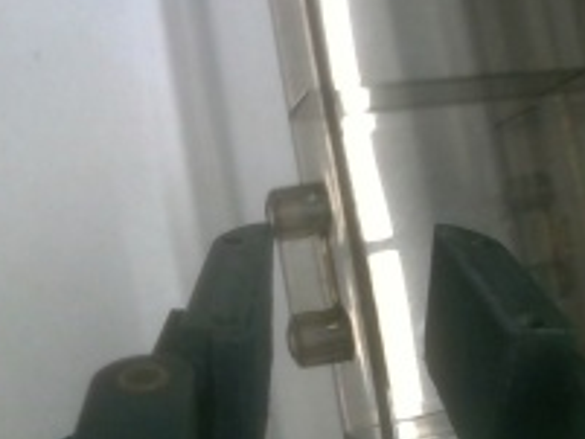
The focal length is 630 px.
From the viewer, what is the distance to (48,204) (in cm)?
15.2

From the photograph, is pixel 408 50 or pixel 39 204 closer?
pixel 39 204

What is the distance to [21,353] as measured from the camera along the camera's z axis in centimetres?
14.5

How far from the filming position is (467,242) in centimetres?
8.8

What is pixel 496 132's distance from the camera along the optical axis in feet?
0.630

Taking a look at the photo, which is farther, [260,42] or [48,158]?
[260,42]

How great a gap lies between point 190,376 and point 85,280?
0.320 feet

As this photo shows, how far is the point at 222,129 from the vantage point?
16.9cm

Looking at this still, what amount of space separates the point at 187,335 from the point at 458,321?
3.5cm

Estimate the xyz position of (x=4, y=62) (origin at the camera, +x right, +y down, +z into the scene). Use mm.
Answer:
(-70, -38, 154)

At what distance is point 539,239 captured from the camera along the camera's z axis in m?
0.178

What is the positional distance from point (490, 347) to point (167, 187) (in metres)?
0.107

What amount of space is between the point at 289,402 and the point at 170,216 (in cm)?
5.7

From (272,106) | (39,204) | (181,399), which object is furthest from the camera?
(272,106)

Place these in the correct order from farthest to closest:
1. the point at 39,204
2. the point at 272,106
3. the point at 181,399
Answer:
the point at 272,106 > the point at 39,204 > the point at 181,399

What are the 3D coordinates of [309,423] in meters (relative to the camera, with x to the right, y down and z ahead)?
(0.005, 0.053, 0.165)

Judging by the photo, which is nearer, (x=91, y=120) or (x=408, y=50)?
(x=91, y=120)

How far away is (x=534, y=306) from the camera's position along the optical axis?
7.3cm

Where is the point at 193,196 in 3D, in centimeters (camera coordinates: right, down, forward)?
(-2.6, -0.6, 16.4)

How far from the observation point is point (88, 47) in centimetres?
16.1

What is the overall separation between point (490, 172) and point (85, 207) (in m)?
0.118

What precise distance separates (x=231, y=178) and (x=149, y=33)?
44mm

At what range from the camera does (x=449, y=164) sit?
18.9cm
